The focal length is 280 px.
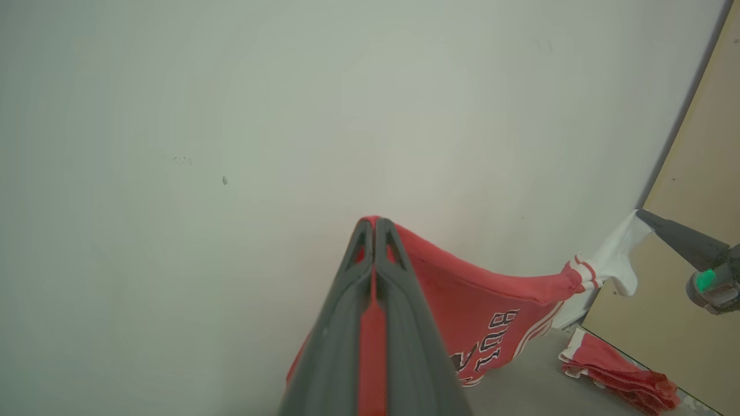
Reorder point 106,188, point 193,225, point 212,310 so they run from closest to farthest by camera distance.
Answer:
point 106,188
point 193,225
point 212,310

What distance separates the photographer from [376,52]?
0.987 feet

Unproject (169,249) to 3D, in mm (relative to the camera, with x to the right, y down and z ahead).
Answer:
(-199, 29, 273)

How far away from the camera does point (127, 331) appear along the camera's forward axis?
0.273 meters

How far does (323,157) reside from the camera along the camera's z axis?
1.058ft

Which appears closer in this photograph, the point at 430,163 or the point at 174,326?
the point at 174,326

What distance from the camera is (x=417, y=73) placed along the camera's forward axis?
334 mm

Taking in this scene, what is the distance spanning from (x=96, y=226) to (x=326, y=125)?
234 mm

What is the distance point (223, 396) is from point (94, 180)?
0.300 m

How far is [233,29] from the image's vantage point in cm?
23.4

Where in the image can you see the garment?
(492, 300)

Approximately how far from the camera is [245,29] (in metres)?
0.237

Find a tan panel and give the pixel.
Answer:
(699, 174)

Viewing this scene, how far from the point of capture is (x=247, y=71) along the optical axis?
0.831ft

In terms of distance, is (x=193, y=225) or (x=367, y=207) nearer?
(x=193, y=225)

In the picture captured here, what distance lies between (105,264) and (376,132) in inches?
12.11

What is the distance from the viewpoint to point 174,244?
0.896ft

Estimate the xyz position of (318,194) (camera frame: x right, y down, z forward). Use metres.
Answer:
(-0.062, -0.032, 0.338)

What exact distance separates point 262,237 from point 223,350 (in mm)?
153
